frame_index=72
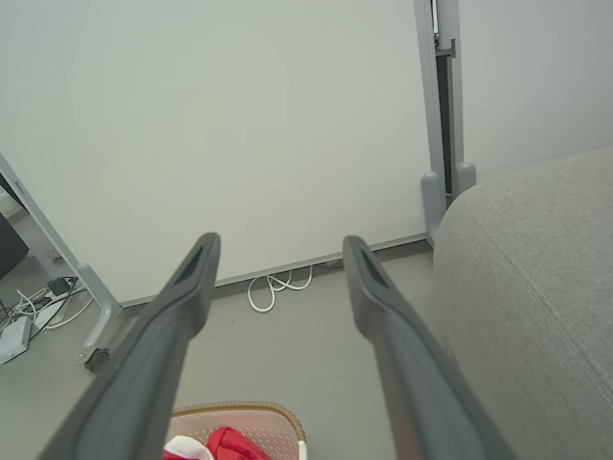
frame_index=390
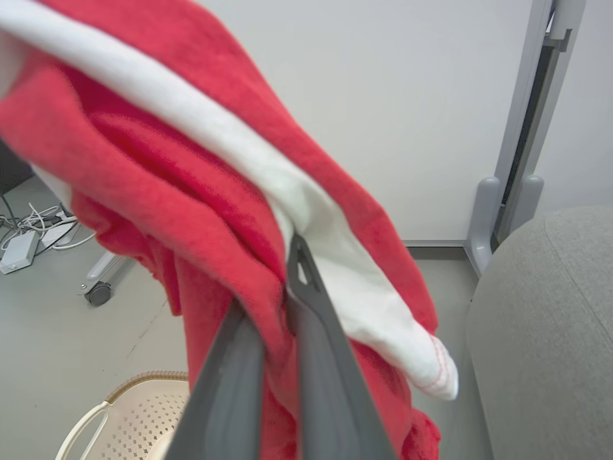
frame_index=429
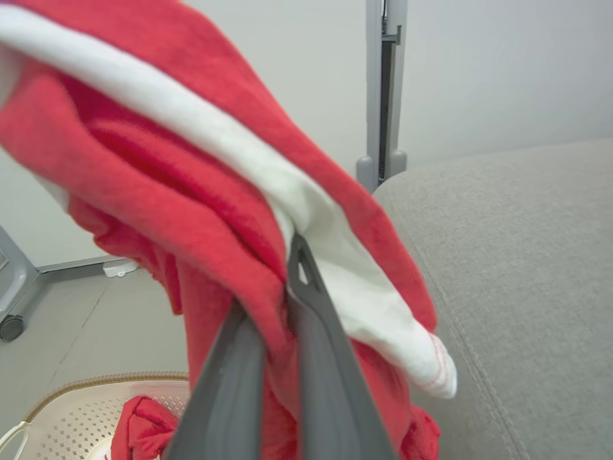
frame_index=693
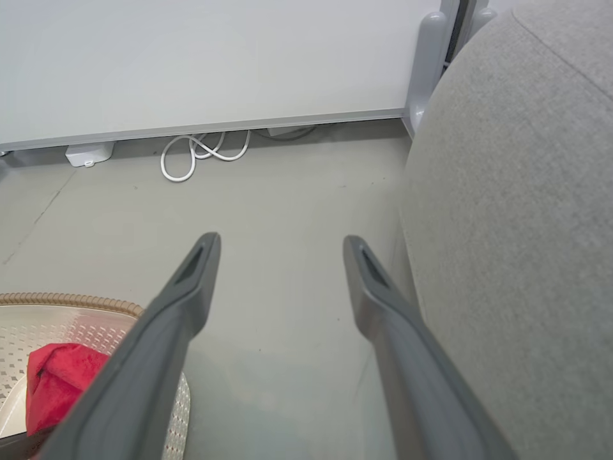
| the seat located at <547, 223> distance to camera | 15.0 centimetres |
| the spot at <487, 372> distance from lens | 18.5 centimetres |
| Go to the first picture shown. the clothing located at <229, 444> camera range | 44.8 centimetres |
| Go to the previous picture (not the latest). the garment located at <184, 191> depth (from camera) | 7.5 centimetres |
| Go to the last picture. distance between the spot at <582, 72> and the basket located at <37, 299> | 45.3 centimetres |
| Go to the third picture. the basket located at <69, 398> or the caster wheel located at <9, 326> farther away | The caster wheel |
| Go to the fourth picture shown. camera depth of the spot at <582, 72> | 16.0 centimetres |
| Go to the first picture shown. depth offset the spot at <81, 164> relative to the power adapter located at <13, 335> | -31.2 centimetres |
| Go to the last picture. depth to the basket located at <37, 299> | 28.5 centimetres |
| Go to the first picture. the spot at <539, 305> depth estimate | 27.4 centimetres |
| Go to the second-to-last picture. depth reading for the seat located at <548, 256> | 27.7 centimetres |
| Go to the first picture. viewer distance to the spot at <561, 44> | 59.7 centimetres |
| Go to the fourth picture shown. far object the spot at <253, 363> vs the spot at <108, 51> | The spot at <108, 51> |
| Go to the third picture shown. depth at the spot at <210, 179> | 7.4 centimetres |
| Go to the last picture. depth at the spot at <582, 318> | 12.8 centimetres |
